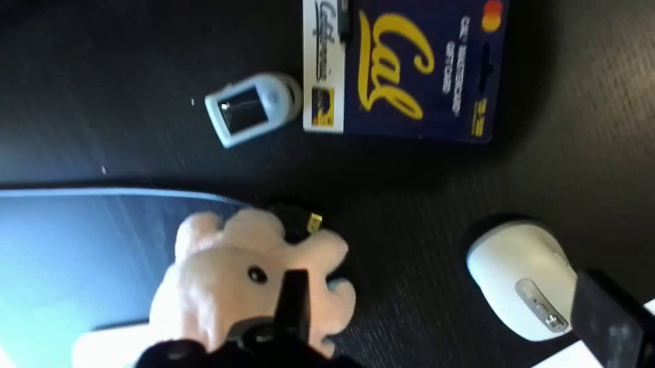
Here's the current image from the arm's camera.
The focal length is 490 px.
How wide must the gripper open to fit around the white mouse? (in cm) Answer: 6.0
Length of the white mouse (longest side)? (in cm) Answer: 8.5
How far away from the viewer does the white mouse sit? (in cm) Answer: 32.9
